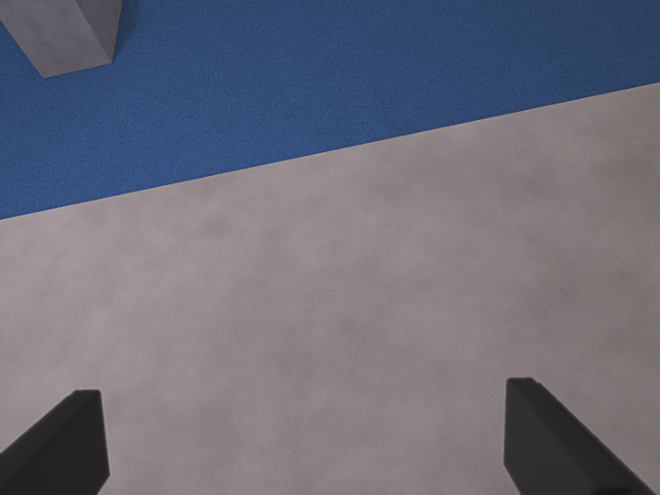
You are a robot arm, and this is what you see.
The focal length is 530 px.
1. For the log: distance between point column 441, row 162 and point column 336, row 434 (centimetres)? Digits only.
15.2
2. From where the camera sits, does point column 646, row 390 lie nearer than point column 313, row 201? (yes/no)
yes
3. Which object, point column 441, row 162 or point column 336, row 434, has more distance to the camera?
point column 441, row 162
4. What's the camera depth reading for point column 411, row 353 (centimetres)? Digits only.
22.8
5. What's the spatial distance between point column 646, row 390 and point column 356, row 470 (centimetres)? Digits only.
11.7
6. Estimate the true distance between point column 313, row 201 and point column 411, row 353. Answer in centimetres. Digits only.
10.0
7. How far is point column 316, row 396 from me, looking through this camera (centimetres)? Digits only.
22.4
